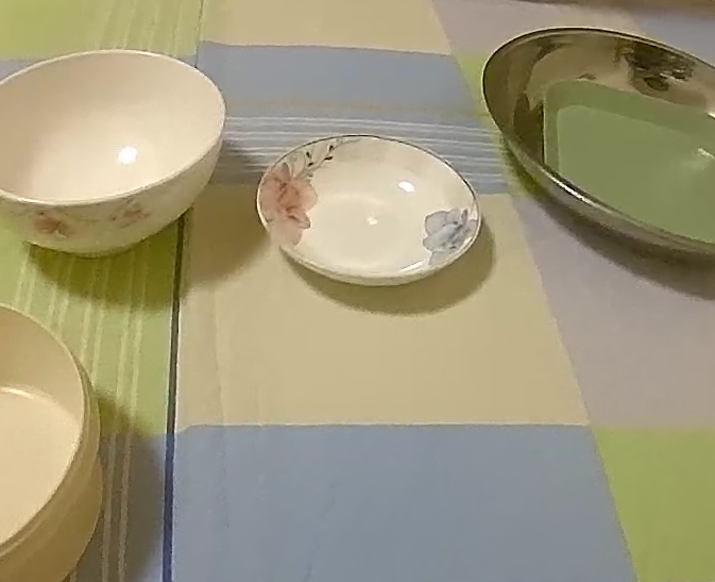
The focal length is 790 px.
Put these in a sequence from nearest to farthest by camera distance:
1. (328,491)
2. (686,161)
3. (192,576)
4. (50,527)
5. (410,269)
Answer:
(50,527) < (192,576) < (328,491) < (410,269) < (686,161)

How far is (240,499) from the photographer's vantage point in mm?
283

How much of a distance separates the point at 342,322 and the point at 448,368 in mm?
50

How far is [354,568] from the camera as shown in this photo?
0.879ft

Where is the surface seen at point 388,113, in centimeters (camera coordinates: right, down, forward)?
(1.8, -10.5, 45.9)

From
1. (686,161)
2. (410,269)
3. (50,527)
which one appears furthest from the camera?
(686,161)

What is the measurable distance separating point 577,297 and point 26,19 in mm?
426

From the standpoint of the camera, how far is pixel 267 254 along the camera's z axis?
1.217ft

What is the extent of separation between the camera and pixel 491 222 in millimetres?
400

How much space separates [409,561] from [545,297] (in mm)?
151

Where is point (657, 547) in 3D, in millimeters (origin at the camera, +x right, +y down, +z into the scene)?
(118, 96, 282)

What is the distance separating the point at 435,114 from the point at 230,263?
0.170 metres

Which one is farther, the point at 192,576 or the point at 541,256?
the point at 541,256

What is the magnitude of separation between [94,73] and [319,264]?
0.156 meters

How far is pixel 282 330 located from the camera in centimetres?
34.0

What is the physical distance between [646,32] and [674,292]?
300 millimetres

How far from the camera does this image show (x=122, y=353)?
0.326m

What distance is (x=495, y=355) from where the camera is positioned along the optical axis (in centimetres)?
34.0

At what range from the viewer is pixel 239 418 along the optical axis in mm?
307

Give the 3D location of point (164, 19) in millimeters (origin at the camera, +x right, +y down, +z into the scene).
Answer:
(-132, -193, 522)

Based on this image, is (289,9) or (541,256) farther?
(289,9)

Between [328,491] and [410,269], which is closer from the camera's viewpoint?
[328,491]

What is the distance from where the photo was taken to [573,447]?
12.25 inches
